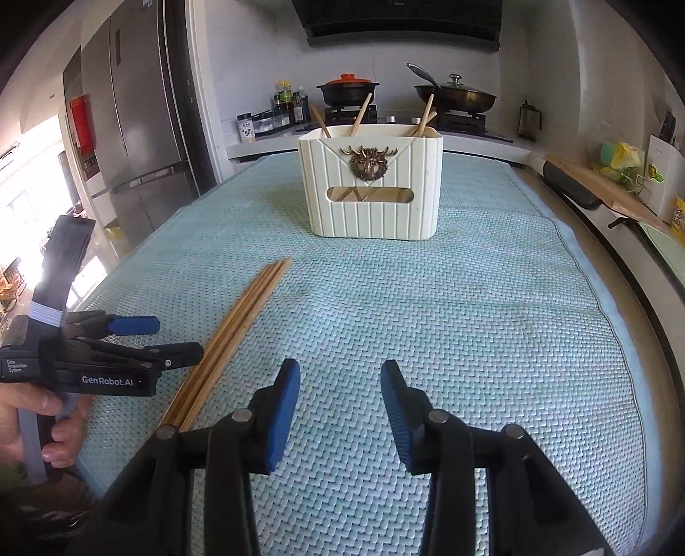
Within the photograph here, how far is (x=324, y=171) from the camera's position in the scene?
0.872 feet

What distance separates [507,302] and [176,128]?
1.135 meters

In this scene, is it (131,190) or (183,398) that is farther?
(131,190)

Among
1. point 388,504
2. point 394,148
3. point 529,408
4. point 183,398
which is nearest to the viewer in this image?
point 388,504

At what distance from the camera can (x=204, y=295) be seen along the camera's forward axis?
0.884 feet

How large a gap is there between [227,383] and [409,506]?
6.09 inches

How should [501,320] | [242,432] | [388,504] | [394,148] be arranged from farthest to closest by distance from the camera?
[394,148] > [501,320] > [388,504] > [242,432]

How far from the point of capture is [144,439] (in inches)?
5.62

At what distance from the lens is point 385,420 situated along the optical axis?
156 mm

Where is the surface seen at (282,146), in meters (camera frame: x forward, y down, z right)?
(0.766, -0.503, -0.186)

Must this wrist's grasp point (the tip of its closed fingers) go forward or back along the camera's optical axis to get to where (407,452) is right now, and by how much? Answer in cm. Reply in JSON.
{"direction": "back", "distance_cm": 6.3}

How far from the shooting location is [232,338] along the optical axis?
216 millimetres

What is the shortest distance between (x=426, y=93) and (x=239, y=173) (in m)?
0.722

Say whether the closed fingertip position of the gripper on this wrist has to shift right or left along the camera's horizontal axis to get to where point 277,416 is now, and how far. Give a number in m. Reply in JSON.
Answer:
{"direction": "left", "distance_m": 0.020}

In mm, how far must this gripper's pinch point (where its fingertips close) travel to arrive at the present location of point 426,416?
60

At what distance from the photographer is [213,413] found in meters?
0.163

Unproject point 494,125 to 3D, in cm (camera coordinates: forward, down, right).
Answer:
(92.2, -83.8, 76.7)

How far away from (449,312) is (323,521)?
0.192 metres

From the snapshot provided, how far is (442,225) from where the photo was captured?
336 mm

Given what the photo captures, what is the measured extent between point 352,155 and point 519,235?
26.0cm

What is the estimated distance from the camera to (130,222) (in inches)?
45.55

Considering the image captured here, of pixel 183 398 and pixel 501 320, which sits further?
pixel 501 320

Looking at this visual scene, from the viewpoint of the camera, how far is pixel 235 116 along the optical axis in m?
0.802

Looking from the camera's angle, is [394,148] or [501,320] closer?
[501,320]

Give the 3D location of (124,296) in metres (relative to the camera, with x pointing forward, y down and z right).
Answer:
(0.290, 0.001, -0.311)

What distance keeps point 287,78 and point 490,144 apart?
1.087m

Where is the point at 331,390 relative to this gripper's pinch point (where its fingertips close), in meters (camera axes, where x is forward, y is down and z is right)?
(0.048, 0.030, -0.006)
